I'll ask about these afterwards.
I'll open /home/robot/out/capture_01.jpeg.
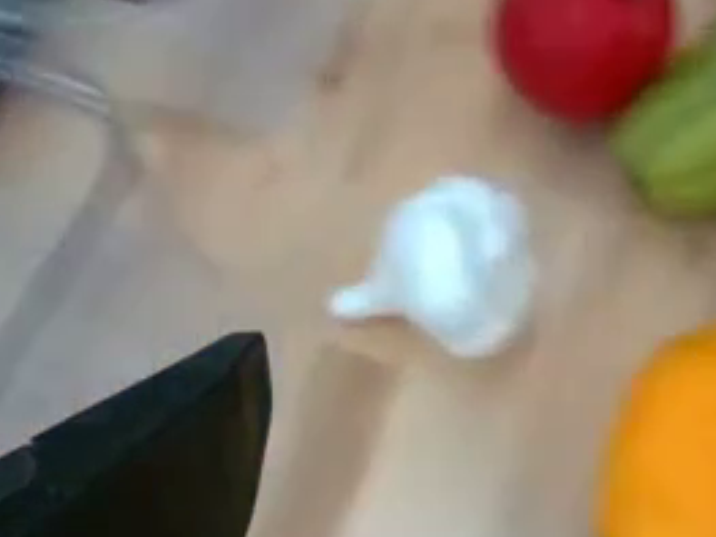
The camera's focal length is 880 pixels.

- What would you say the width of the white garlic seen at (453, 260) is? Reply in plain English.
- Width-wise, the white garlic seen at (453, 260) comes in at 5.1 centimeters.
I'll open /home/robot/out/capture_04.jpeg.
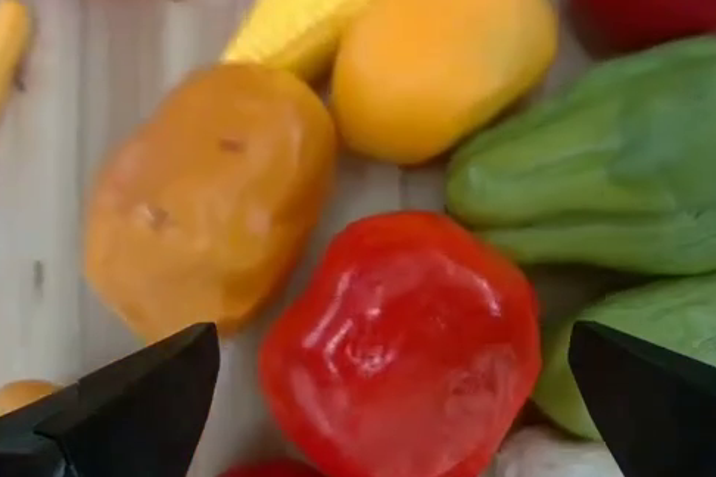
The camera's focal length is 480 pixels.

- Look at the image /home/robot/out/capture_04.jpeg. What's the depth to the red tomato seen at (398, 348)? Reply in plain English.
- Looking through the camera, the red tomato seen at (398, 348) is about 11.6 centimeters away.
